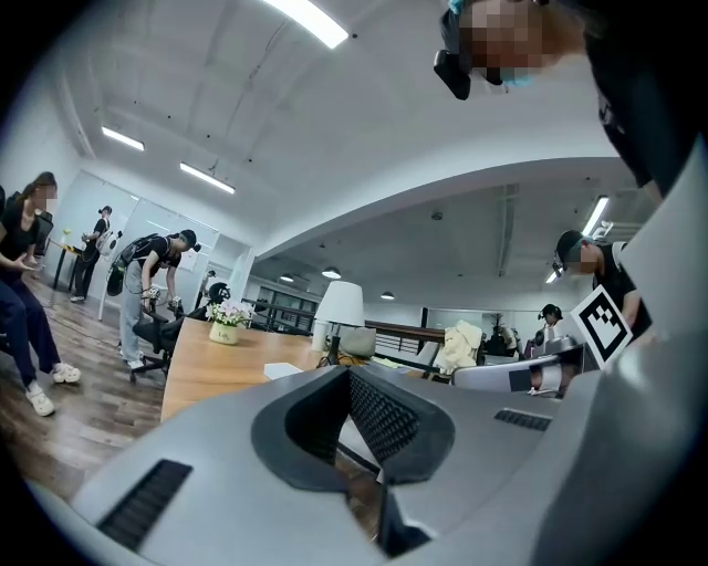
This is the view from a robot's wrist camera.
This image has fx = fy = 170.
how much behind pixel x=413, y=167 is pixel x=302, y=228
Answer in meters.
From the camera, pixel x=302, y=228 is more distant than pixel x=413, y=167 by 1.17 metres.
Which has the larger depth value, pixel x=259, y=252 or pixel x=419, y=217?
In this photo, of pixel x=259, y=252 and pixel x=419, y=217, the more distant one is pixel x=259, y=252.
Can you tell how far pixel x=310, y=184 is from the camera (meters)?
The depth of pixel x=310, y=184 is 2.99 metres.
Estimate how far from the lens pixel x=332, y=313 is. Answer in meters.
Relative to the camera, pixel x=332, y=313 sits at a depth of 0.62 metres.
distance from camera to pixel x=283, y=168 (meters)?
In camera coordinates, pixel x=283, y=168 has a depth of 2.88 metres.
